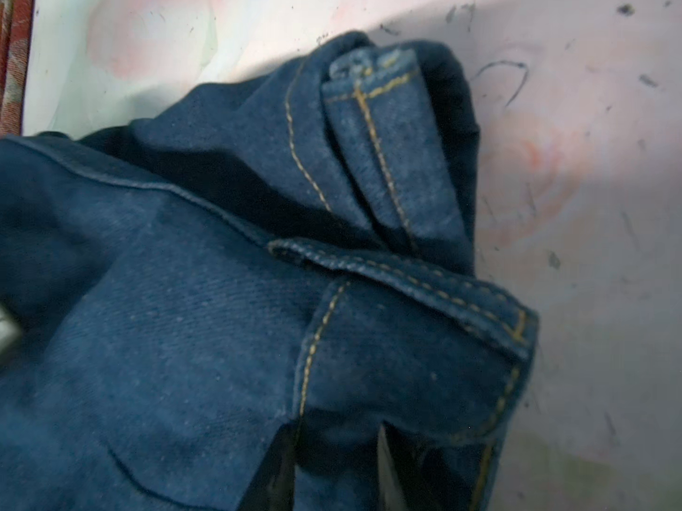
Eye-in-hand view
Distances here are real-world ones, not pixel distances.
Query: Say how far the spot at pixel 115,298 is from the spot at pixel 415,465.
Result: roughly 4.5 inches
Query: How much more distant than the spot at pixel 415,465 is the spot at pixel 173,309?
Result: Looks like 1.1 inches.
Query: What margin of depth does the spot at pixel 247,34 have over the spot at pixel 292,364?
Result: It's 2.5 inches deeper.
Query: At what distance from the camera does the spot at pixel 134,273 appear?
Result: Maybe 4.4 inches.
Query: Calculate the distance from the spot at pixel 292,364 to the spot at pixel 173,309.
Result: Around 1.8 inches.
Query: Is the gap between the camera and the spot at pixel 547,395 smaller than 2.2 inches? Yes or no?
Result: No.
